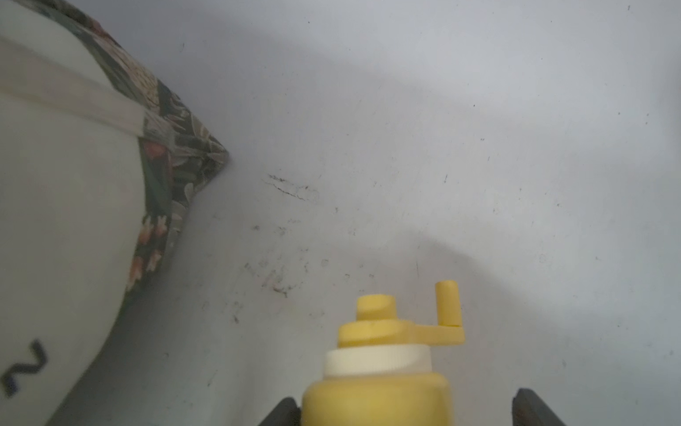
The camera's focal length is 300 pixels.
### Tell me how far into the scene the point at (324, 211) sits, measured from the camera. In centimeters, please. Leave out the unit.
19.3

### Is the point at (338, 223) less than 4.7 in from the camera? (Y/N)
N

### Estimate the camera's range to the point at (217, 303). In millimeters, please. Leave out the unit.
177

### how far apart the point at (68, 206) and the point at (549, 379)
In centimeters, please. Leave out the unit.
22.0

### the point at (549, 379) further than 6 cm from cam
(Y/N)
Y

